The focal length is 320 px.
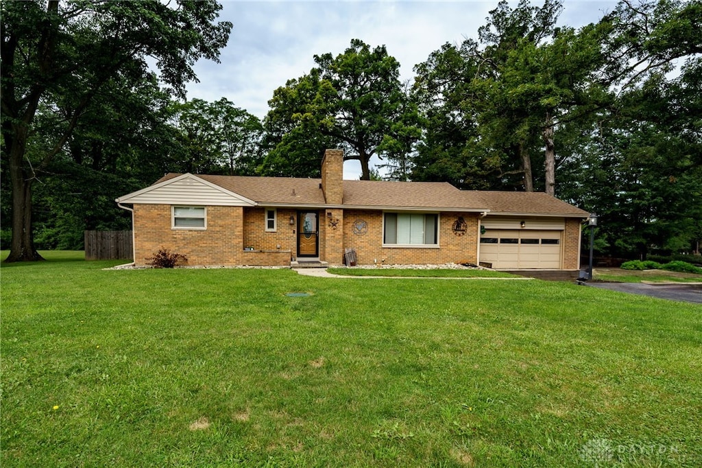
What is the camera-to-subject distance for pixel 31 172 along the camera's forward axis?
48.4 feet

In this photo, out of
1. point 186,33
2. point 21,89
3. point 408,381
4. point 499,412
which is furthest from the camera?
point 21,89

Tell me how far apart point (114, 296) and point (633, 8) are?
1966 centimetres

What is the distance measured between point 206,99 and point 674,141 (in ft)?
98.6

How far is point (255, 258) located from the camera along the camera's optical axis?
12734 mm

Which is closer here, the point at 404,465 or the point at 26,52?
the point at 404,465

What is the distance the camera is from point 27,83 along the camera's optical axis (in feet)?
43.9

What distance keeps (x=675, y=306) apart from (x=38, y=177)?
24136 mm

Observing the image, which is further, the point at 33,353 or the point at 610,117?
the point at 610,117

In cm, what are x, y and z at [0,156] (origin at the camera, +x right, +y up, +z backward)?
(-1769, 389, -1625)

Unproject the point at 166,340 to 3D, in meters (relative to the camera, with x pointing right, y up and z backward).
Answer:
(-2.31, -1.34, -4.04)

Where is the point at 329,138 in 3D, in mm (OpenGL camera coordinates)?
(-1683, 7398, -25094)

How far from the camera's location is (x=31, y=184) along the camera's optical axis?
1528 centimetres

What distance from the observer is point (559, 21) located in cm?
2136

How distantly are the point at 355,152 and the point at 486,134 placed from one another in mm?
11348

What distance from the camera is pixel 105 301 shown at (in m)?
6.04

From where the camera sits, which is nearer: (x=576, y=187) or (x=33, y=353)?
(x=33, y=353)

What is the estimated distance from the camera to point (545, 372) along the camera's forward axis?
3324 millimetres

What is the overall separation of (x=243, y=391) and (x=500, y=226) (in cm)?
1458

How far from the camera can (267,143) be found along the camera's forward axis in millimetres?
27859

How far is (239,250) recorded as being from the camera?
41.4ft

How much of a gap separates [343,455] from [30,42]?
21.8 metres

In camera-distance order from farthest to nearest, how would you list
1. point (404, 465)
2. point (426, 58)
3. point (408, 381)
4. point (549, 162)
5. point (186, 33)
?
point (426, 58), point (549, 162), point (186, 33), point (408, 381), point (404, 465)
